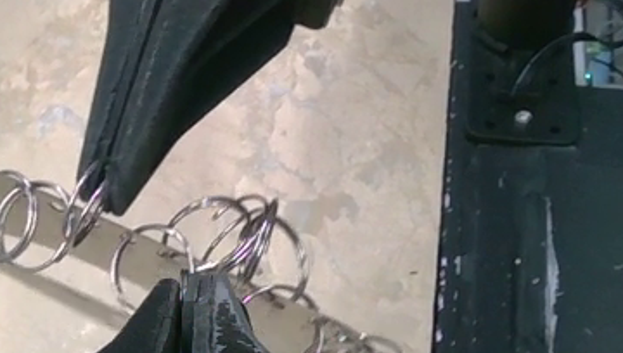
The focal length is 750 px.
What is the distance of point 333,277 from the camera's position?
0.458 meters

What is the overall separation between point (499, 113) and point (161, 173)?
22.9 centimetres

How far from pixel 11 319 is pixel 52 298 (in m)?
0.028

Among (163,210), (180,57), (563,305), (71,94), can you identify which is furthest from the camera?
(71,94)

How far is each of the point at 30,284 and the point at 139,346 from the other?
0.394 m

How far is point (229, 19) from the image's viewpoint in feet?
0.568

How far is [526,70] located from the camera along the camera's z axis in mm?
508

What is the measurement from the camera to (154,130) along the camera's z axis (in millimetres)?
172

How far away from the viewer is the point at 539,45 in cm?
51.5

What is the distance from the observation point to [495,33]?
20.37 inches

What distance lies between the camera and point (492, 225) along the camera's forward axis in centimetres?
47.1

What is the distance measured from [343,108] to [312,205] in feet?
0.266

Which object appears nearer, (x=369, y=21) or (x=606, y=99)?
(x=606, y=99)

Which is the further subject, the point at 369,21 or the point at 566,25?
the point at 369,21

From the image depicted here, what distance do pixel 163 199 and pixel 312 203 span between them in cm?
9.9

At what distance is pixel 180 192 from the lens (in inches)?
19.48

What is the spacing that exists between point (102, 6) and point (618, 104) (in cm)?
39.3

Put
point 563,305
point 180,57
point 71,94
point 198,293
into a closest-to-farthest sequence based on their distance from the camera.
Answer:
point 198,293
point 180,57
point 563,305
point 71,94

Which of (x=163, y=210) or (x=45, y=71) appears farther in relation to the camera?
(x=45, y=71)

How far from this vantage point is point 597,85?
1.707ft

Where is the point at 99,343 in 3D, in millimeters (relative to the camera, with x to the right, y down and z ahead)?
(-128, 101, 439)

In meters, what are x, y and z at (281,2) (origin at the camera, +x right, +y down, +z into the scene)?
(-0.009, -0.047, 0.199)

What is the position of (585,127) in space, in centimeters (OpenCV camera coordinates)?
(17.6, -3.2, 50.2)
